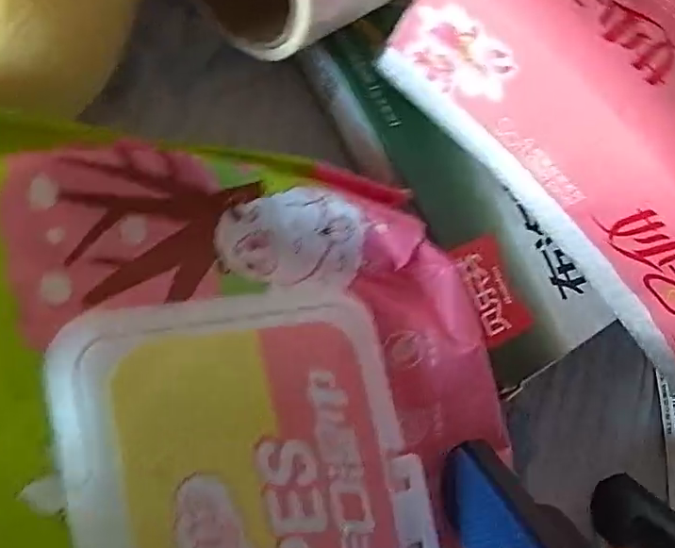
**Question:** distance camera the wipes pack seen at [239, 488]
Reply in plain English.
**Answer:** Along the camera's viewing axis, the wipes pack seen at [239, 488] is 8.4 cm out.

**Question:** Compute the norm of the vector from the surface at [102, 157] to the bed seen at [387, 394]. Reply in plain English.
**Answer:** I can't tell, because I don't see any bed.

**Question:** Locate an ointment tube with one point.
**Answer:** This photo doesn't show any ointment tube.

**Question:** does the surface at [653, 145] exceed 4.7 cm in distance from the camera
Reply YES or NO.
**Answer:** YES.

